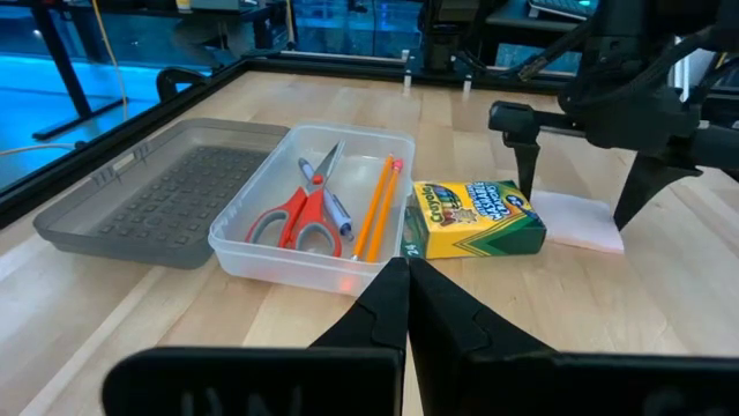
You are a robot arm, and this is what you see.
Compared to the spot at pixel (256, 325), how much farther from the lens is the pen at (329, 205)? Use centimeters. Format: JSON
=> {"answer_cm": 8.7}
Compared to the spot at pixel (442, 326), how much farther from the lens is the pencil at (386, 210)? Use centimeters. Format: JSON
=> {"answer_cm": 26.7}
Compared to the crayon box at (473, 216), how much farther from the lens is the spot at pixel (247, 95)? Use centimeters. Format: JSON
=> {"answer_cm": 31.5}
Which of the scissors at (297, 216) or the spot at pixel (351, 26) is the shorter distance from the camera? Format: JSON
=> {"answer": "scissors at (297, 216)"}
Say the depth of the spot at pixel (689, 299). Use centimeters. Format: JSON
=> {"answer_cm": 27.5}
